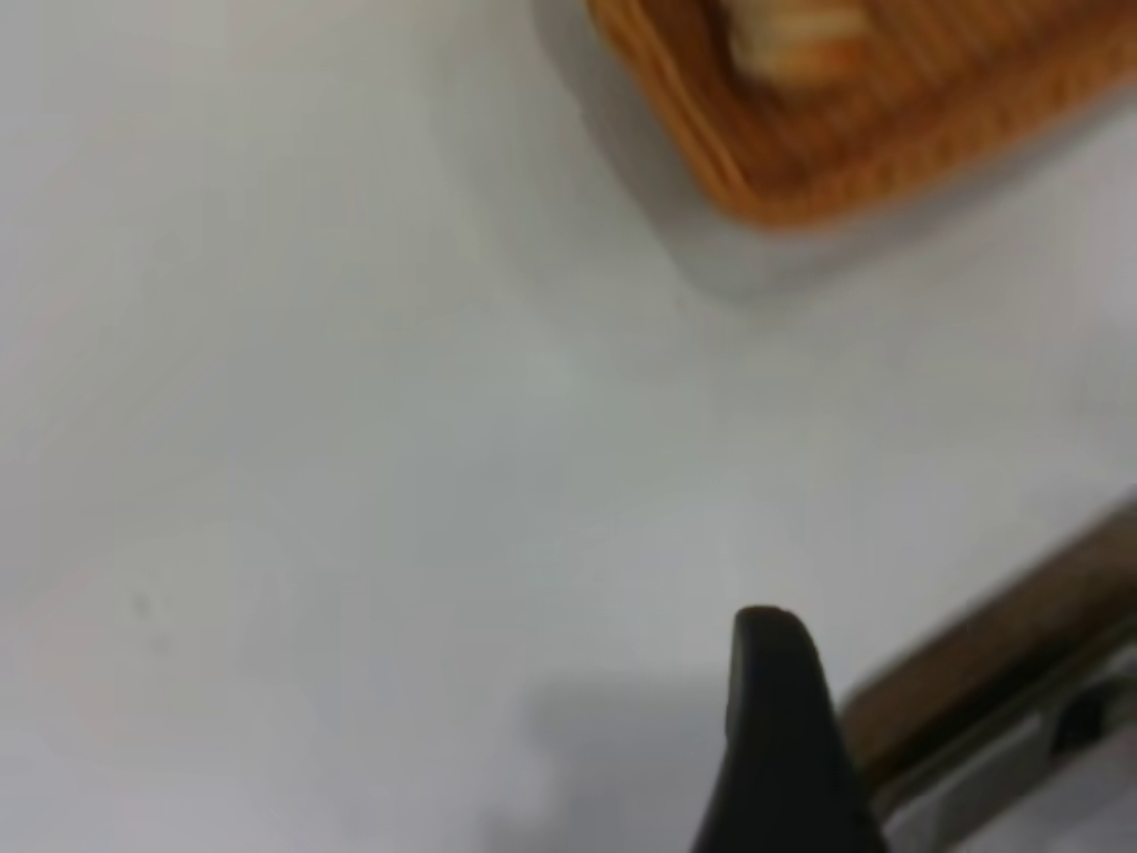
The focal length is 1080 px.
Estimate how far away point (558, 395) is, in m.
0.48
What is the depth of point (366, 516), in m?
0.48
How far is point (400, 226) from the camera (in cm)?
50.3
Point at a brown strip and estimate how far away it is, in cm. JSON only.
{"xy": [995, 658], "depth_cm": 130.8}
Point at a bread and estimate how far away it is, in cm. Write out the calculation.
Location: (791, 34)
Edges: (729, 45), (857, 45)
Apparent size = 857 - 729 = 128 px
Physical size ≈ 5.2 cm
Distance = focal length · physical size / apparent size = 1080 · 5.2 / 128 = 43.9 cm
